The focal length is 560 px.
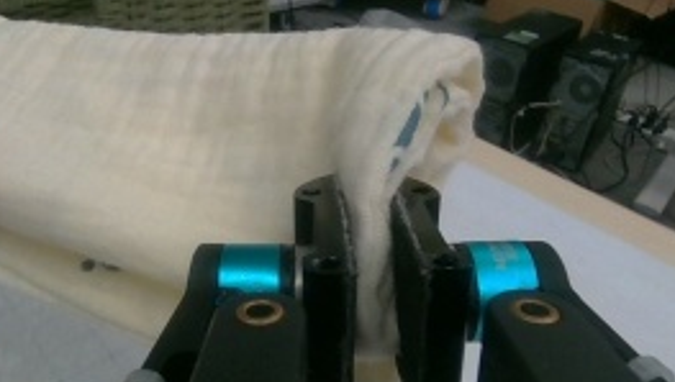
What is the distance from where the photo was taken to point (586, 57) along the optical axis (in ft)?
5.248

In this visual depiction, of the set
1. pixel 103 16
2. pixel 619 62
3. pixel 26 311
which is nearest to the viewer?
pixel 26 311

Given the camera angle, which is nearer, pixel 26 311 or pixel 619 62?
pixel 26 311

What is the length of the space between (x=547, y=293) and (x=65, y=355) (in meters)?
0.240

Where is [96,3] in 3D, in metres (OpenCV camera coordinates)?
(-0.165, -0.128, 0.372)

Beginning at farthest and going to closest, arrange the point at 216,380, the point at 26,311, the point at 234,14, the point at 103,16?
the point at 234,14
the point at 103,16
the point at 26,311
the point at 216,380

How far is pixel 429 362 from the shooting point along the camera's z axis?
0.080 m

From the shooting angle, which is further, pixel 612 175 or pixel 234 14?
pixel 612 175

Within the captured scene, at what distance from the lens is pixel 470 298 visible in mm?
79

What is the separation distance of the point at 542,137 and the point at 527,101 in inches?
4.62

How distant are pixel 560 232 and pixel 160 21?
31.9 centimetres

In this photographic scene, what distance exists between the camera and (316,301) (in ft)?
0.256

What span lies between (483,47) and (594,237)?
4.509ft

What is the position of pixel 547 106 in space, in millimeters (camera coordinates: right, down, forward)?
(594, -240, 1625)

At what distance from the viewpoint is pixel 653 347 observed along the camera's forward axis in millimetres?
292

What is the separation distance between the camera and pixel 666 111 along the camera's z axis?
2.094m

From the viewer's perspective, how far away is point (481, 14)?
9.975 feet

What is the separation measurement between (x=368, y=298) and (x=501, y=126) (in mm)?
1690

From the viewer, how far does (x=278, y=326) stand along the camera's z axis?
6.5 cm

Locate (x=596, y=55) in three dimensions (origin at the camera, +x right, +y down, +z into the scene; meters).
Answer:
(0.720, -0.379, 1.606)

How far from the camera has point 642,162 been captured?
1.836m

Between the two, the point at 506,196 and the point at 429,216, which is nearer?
the point at 429,216

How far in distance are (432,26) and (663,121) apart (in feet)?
3.884
